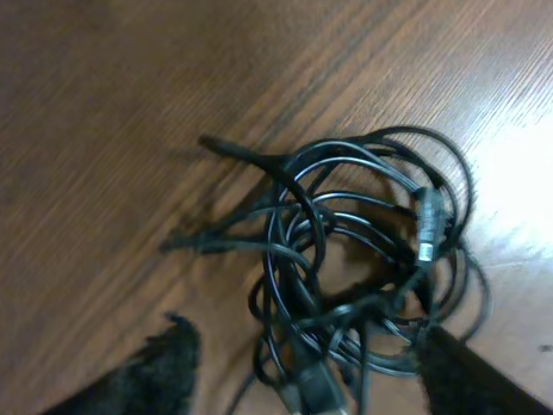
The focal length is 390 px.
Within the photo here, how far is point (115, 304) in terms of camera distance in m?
0.18

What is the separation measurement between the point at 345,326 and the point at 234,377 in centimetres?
5.7

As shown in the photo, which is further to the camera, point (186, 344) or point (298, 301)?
point (298, 301)

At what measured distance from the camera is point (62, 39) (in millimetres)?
182

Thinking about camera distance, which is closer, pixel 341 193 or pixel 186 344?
pixel 186 344

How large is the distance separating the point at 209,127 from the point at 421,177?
0.349ft

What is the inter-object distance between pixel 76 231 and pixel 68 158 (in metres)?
0.03

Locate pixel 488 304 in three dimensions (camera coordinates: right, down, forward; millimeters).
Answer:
(109, 50, 189)

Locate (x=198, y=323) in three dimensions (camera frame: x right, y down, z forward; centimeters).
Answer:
(-3.5, 5.3, 18.1)

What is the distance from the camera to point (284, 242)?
17.5 cm

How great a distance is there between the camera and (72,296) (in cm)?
17.8

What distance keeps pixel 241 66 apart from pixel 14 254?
129 millimetres

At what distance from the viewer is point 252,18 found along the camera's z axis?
0.612ft

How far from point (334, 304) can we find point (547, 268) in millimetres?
118

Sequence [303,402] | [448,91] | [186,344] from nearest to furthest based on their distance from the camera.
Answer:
[186,344] → [303,402] → [448,91]

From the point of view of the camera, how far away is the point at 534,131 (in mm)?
193

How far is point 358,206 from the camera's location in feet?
0.61

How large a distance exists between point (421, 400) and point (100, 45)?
226 mm

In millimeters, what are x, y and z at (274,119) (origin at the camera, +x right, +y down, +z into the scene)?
(0, -42, 186)

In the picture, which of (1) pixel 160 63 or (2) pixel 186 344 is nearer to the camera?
(2) pixel 186 344

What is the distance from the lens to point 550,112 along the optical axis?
0.19 metres

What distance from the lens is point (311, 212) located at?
17.4cm

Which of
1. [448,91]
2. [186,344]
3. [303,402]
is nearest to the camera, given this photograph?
[186,344]
